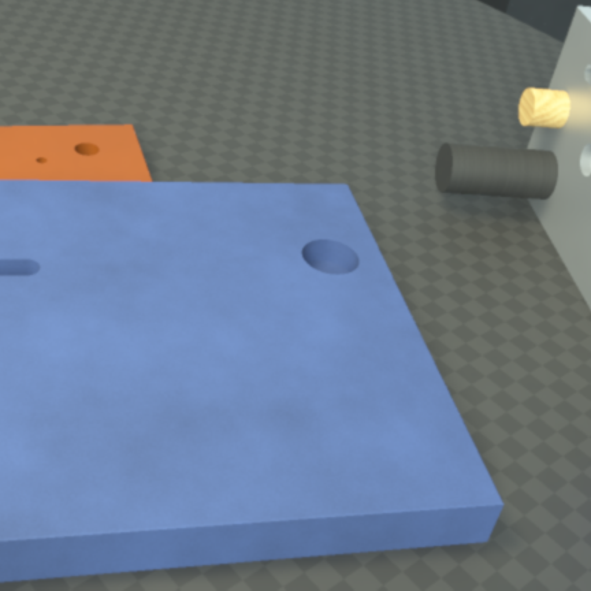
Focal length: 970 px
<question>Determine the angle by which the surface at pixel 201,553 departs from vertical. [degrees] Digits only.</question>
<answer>0</answer>
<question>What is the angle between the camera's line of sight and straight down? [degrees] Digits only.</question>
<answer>52</answer>
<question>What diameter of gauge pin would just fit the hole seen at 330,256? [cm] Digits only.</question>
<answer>2.8</answer>
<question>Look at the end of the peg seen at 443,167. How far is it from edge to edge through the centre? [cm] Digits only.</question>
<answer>2.8</answer>
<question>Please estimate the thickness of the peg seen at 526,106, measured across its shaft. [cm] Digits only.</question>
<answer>2.1</answer>
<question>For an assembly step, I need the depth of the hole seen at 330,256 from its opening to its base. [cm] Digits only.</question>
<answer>1.3</answer>
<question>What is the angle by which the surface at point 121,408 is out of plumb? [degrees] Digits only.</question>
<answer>90</answer>
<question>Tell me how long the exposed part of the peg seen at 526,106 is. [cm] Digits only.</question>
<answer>2.0</answer>
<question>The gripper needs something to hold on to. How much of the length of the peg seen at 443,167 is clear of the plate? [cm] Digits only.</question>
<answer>6.2</answer>
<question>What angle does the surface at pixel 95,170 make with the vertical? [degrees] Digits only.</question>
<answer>90</answer>
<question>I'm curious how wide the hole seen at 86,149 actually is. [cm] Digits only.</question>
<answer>1.4</answer>
